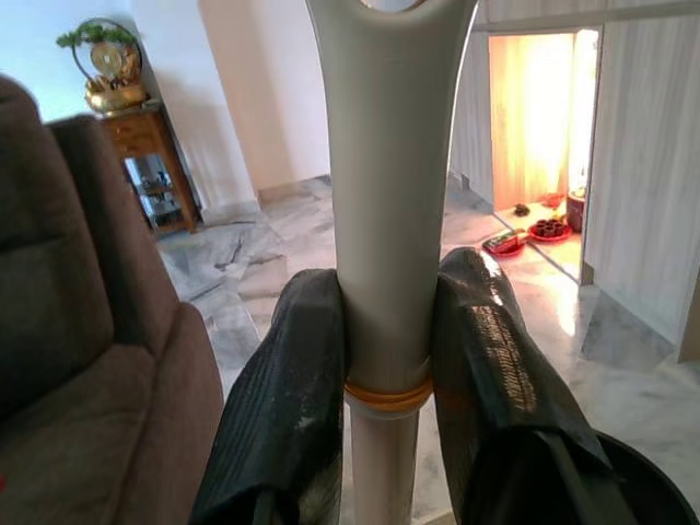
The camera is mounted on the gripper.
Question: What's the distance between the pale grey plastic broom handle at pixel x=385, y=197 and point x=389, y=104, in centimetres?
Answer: Approx. 1.5 centimetres.

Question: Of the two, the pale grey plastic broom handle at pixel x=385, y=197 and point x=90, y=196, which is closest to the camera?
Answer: The pale grey plastic broom handle at pixel x=385, y=197.

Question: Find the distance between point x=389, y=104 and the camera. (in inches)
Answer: Approx. 2.6 inches.

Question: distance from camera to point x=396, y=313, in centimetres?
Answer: Approx. 8.4 centimetres.

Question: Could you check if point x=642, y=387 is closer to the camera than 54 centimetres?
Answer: Nope.

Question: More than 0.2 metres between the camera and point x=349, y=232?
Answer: Nope.

